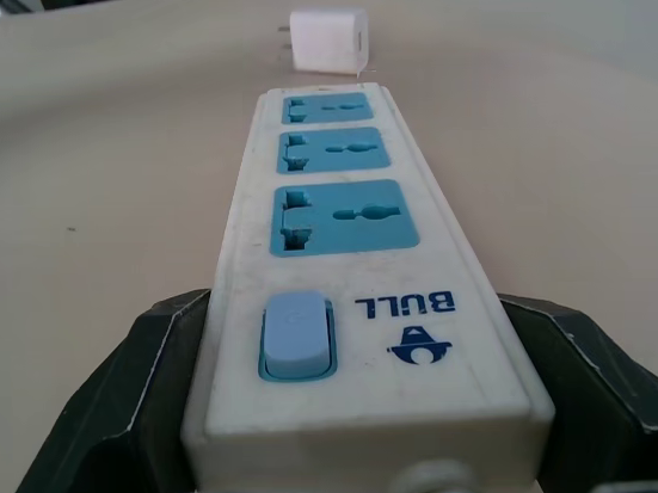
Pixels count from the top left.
<question>How far away from the viewer does pixel (x=447, y=472) sit?</question>
<answer>I'd say 68 mm.</answer>
<question>Which is further into the scene, pixel (x=345, y=44) or the blue sockets located at (x=346, y=216)?</question>
<answer>It's pixel (x=345, y=44).</answer>
<question>How far is the blue sockets located at (x=346, y=216) away from pixel (x=447, y=472)?</question>
<answer>Around 62 mm.</answer>
<question>Pixel (x=400, y=225) — depth?</question>
<answer>I'd say 105 mm.</answer>
<question>Distance from camera: which is greater, pixel (x=449, y=276) or pixel (x=220, y=441)?</question>
<answer>Pixel (x=449, y=276) lies farther out.</answer>
<question>pixel (x=317, y=196) further from lens than pixel (x=251, y=387)
True or false?</question>
<answer>True.</answer>
<question>Q: distance between pixel (x=400, y=225) and pixel (x=449, y=276)?</question>
<answer>They're about 20 mm apart.</answer>
